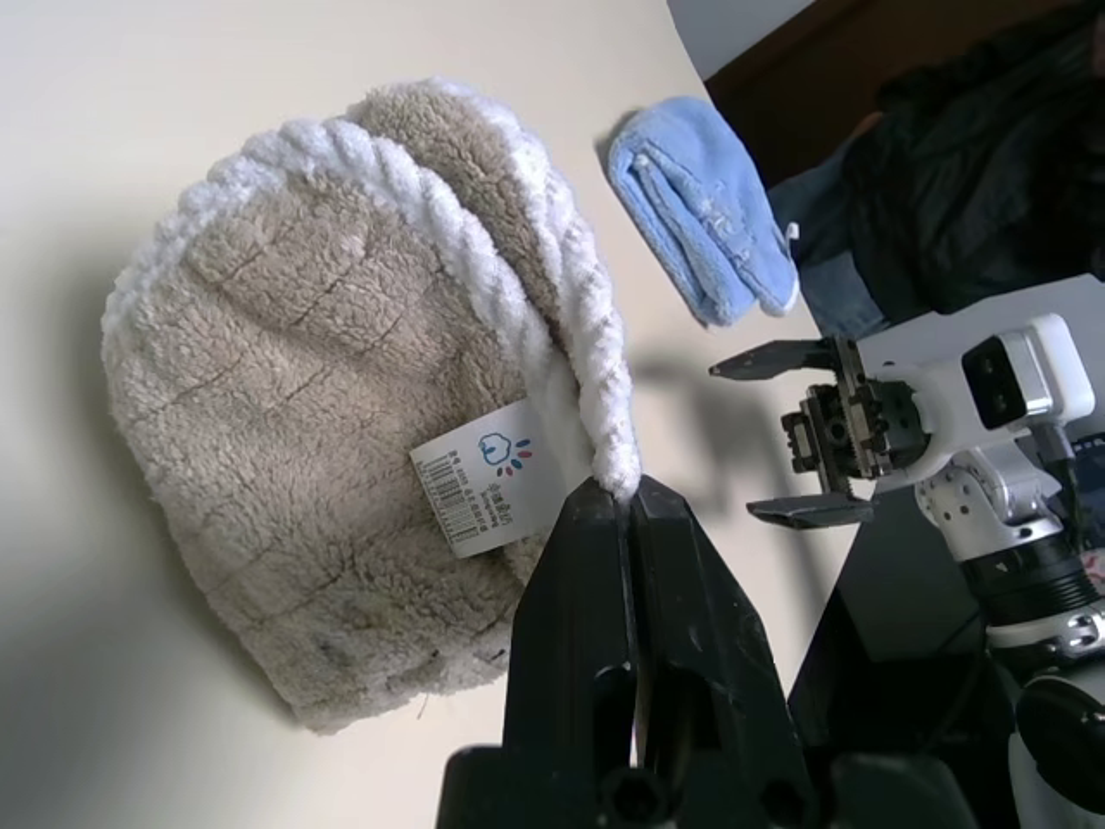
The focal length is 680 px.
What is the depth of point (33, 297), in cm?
18.1
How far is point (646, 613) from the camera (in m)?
0.081
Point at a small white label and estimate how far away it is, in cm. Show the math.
Position in the image: (486, 489)
Edge pixels: (468, 423), (519, 540)
Span in pixels = √((519 - 468)² + (540 - 423)²) = 128 px
Actual span ≈ 2.4 cm
Distance = focal length × actual span / span in pixels = 680 × 2.4 / 128 = 12.8 cm
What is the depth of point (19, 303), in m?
0.178
